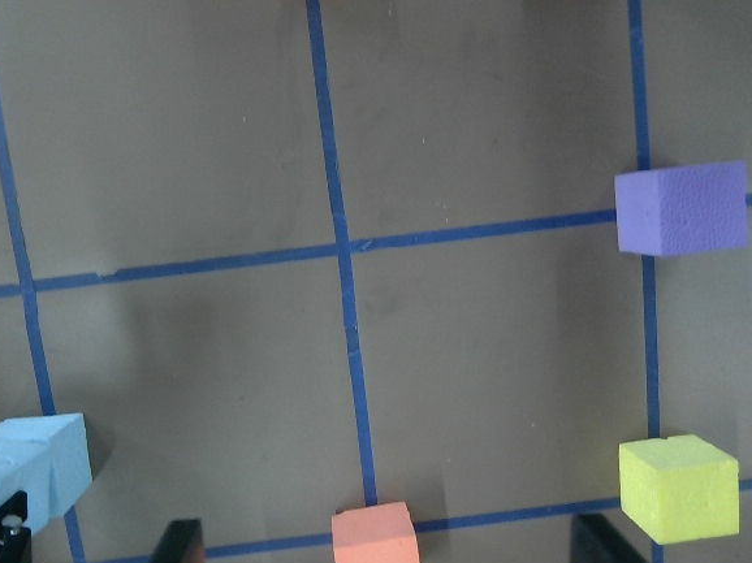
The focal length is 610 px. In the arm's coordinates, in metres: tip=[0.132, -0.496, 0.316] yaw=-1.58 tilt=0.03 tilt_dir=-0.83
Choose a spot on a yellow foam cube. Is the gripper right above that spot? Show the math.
Yellow foam cube: pixel (678, 481)
Where the gripper would land: (345, 349)
Offset right in the image: about 0.237 m
Offset up in the image: about -0.096 m
Image right, in the arm's axes = (cos(yaw), sin(yaw)) = (cos(-1.58), sin(-1.58)) = (-0.009, -1.000)
Image up, in the arm's axes = (-sin(yaw), cos(yaw)) = (1.000, -0.009)
Move = offset right * image right + offset up * image up = 0.237 * (-0.009, -1.000) + (-0.096) * (1.000, -0.009) = (-0.098, -0.236) m
Goal = tip + move = (0.132, -0.496) + (-0.098, -0.236) = (0.034, -0.732) m
Distance to move = sqrt((-0.098)^2 + (-0.236)^2) = 0.256 m
Lined up (within 0.02 m)? 0.256 >= 0.02, so no
